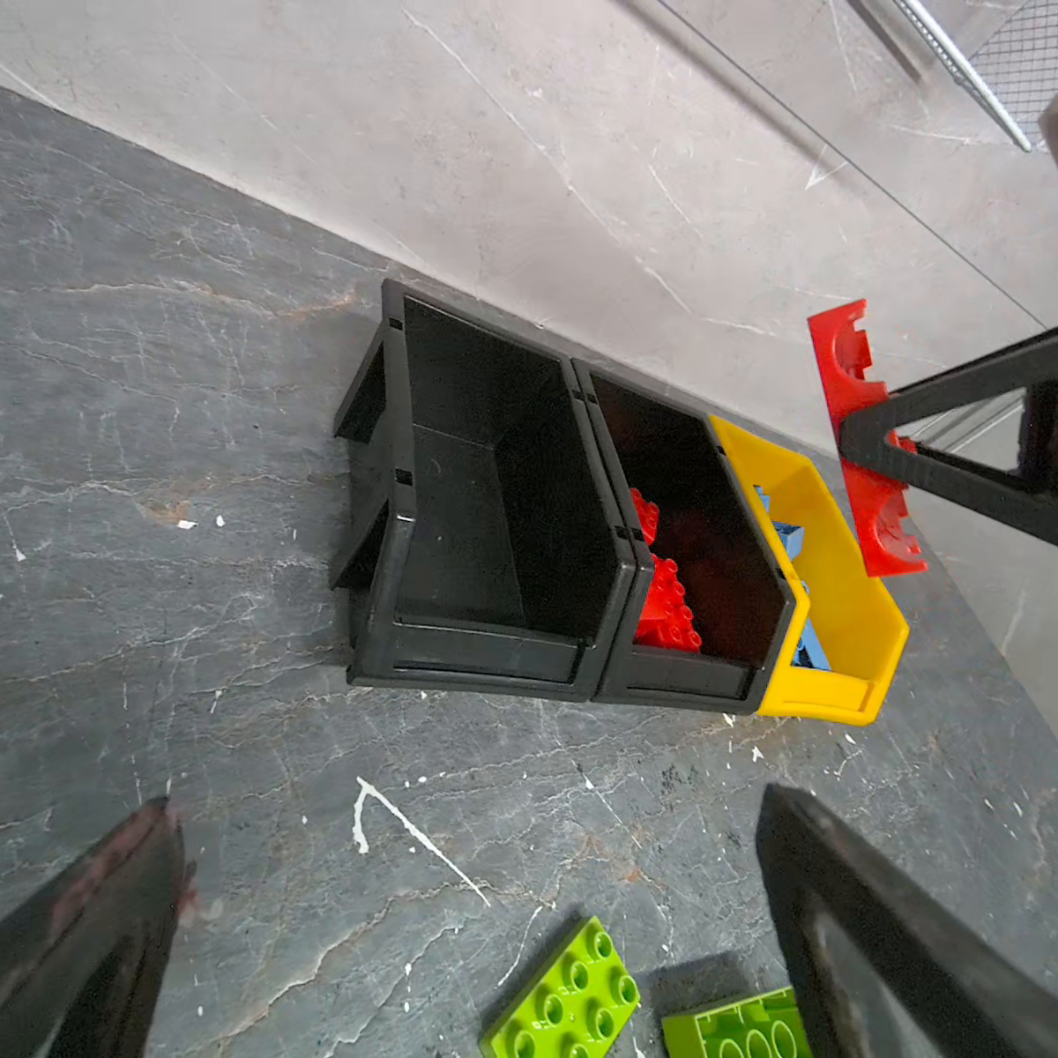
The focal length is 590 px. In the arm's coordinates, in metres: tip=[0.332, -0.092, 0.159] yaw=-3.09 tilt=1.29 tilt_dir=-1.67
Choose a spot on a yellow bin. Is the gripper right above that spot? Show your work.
Yellow bin: pixel (853, 611)
Spot straight below the gripper: (257, 990)
Offset right in the image ≈ 0.343 m
Offset up in the image ≈ 0.206 m
Image right, in the arm's axes = (cos(yaw), sin(yaw)) = (cos(-3.09), sin(-3.09)) = (-0.999, -0.052)
Image up, in the arm's axes = (-sin(yaw), cos(yaw)) = (0.052, -0.999)
Move = offset right * image right + offset up * image up = 0.343 * (-0.999, -0.052) + 0.206 * (0.052, -0.999) = (-0.332, -0.224) m
Target = tip + move = (0.332, -0.092) + (-0.332, -0.224) = (0.000, -0.316) m
Length of the move = sqrt((-0.332)^2 + (-0.224)^2) = 0.400 m
Lined up (within 0.02 m)? 0.400 >= 0.02, so no
